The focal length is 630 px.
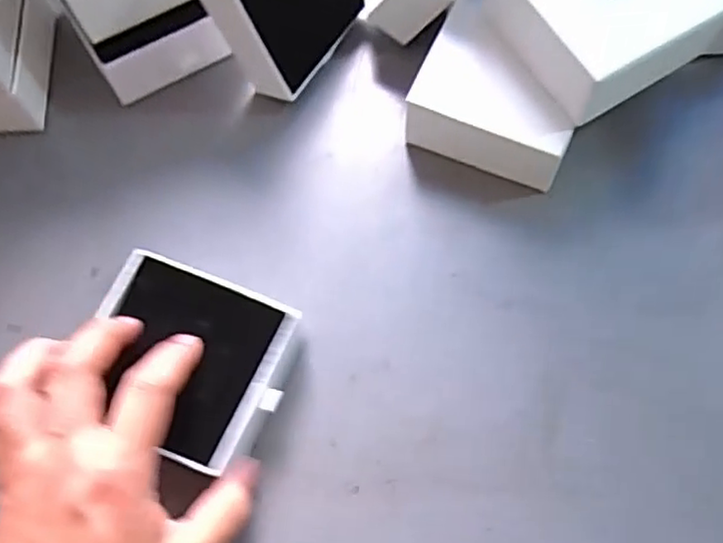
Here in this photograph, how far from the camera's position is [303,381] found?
1.110 ft

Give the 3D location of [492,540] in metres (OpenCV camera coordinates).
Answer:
(0.066, 0.136, 0.299)

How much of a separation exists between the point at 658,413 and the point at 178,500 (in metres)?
0.25

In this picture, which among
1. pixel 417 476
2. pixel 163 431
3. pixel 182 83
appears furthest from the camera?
pixel 182 83

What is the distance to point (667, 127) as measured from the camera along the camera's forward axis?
0.39 m

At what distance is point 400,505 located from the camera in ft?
1.01

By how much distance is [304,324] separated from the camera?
350 mm

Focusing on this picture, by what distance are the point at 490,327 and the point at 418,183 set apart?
9.7 centimetres

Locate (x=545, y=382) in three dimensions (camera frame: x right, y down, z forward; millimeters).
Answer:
(100, 60, 331)

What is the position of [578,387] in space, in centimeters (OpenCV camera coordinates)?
(11.9, 6.3, 33.0)

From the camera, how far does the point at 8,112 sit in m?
0.40

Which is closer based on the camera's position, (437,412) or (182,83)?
(437,412)

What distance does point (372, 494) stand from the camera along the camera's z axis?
1.023ft

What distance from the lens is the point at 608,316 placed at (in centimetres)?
34.5

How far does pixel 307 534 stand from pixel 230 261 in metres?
0.15

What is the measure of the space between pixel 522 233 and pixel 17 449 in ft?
0.89

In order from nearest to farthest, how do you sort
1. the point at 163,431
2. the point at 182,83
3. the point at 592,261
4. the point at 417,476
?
the point at 163,431
the point at 417,476
the point at 592,261
the point at 182,83

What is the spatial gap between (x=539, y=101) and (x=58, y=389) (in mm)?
281

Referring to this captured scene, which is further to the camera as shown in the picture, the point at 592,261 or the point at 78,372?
the point at 592,261

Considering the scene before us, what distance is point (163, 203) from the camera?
0.39m

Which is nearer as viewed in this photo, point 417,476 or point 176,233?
point 417,476

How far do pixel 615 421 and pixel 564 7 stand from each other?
8.42 inches

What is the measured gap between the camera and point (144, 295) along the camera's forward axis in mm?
334
